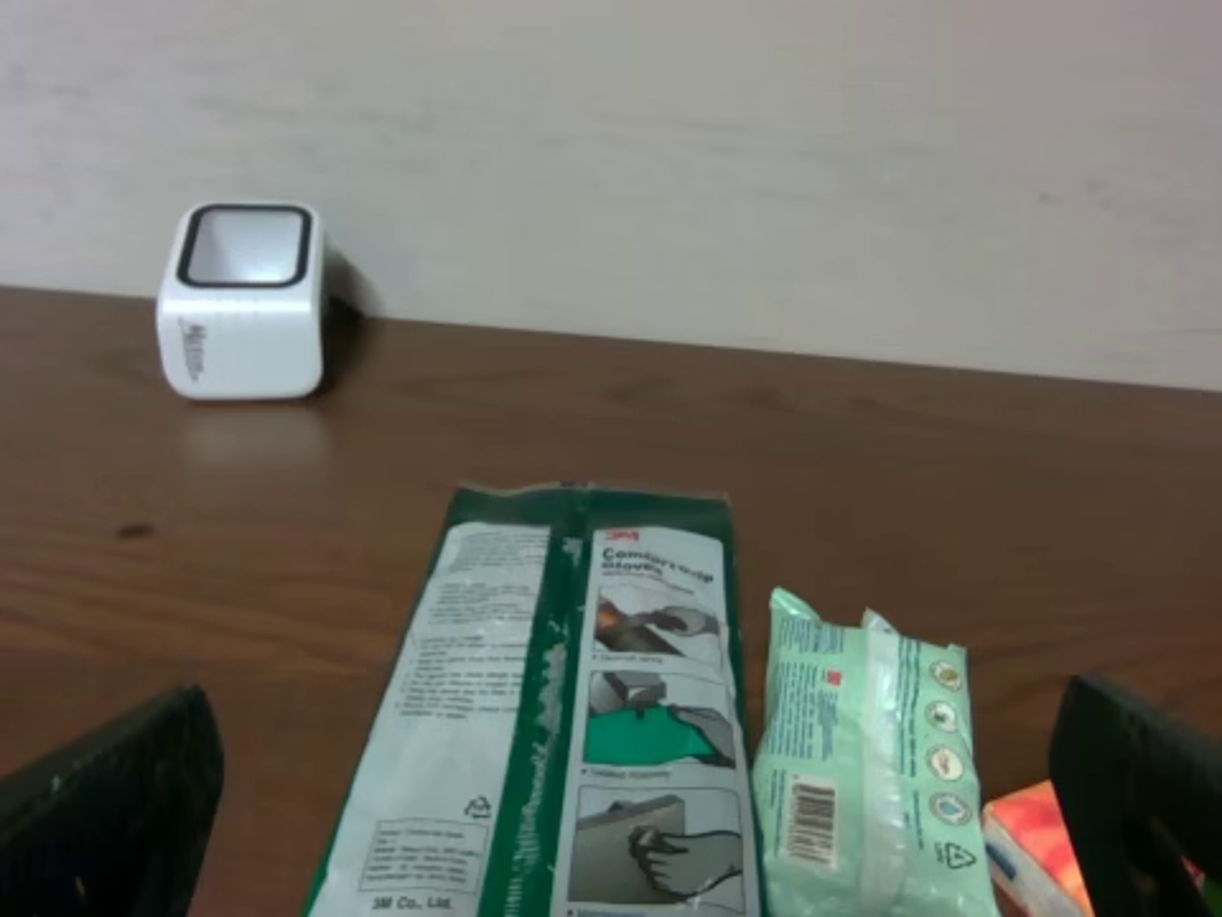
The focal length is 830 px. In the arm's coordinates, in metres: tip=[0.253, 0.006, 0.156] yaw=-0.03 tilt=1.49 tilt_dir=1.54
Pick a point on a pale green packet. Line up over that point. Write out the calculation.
Pale green packet: at (866, 773)
Where the gripper would land: below the picture
Offset right in the picture ≈ 0.089 m
Offset up in the picture ≈ 0.125 m
Picture right, in the arm's axes = (cos(yaw), sin(yaw)) = (cos(-0.03), sin(-0.03)) = (1.000, -0.030)
Picture up, in the arm's axes = (-sin(yaw), cos(yaw)) = (0.030, 1.000)
Move = offset right × picture right + offset up × picture up = 0.089 × (1.000, -0.030) + 0.125 × (0.030, 1.000) = (0.093, 0.122) m
New position = tip + move = (0.253, 0.006) + (0.093, 0.122) = (0.346, 0.128) m
Length of the move = √(0.093² + 0.122²) = 0.153 m
Lined up before moving (within 0.02 m)? 0.153 ≥ 0.02, so no
